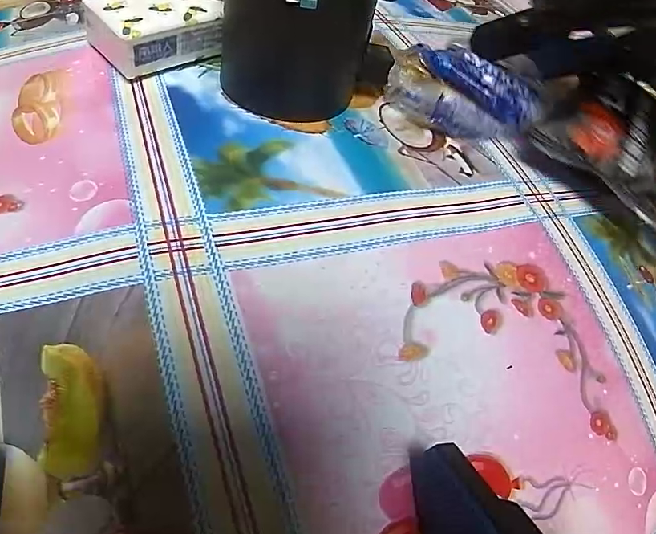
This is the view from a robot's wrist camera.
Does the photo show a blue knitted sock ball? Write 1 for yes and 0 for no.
0
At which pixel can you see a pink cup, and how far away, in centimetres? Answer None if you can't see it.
None
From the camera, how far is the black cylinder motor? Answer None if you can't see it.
~15.9 centimetres.
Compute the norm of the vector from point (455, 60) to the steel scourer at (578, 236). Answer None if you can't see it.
None
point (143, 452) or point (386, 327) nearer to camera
Point (143, 452).
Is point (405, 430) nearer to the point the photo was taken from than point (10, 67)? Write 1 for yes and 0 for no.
1
